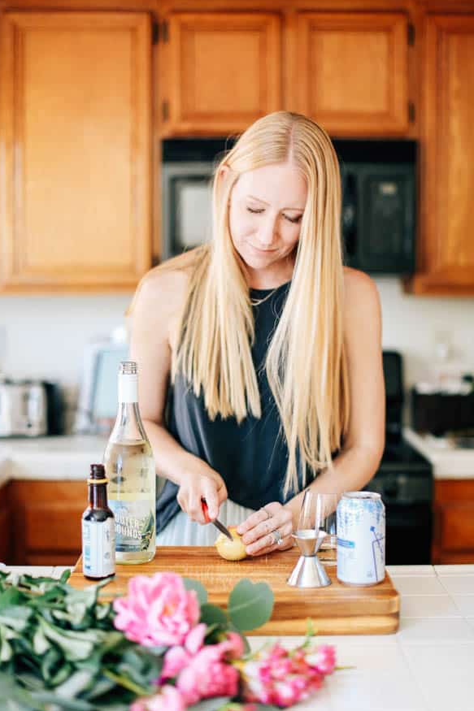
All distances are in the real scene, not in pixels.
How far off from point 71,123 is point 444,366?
169 cm

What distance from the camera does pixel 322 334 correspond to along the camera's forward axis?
5.10 ft

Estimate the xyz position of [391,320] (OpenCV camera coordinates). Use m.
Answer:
(0.61, -0.14, 3.30)

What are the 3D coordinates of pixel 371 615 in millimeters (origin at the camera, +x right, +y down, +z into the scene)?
(188, 362, 1157)

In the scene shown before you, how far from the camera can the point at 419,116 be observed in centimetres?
296

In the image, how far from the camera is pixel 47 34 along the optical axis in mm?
2904

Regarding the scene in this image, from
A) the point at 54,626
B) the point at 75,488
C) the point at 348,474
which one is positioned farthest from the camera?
the point at 75,488

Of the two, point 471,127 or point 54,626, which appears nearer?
point 54,626

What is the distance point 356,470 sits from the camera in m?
1.59

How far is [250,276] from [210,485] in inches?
20.4

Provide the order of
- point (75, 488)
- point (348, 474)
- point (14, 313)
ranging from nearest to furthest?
point (348, 474)
point (75, 488)
point (14, 313)

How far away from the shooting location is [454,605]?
1.27 meters

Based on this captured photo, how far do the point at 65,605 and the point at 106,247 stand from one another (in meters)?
2.11

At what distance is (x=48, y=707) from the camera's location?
818mm

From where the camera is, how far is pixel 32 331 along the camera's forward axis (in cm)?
329

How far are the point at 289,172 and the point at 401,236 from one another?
1532 millimetres

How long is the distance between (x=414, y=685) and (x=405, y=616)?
0.77 feet

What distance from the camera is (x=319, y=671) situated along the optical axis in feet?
3.14

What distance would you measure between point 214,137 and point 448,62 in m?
0.88

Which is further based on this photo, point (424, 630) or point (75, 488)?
point (75, 488)

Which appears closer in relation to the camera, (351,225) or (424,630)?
(424,630)

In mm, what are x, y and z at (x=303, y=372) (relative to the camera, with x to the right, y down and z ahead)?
(125, 32, 1563)

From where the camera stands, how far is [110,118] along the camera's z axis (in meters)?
2.92
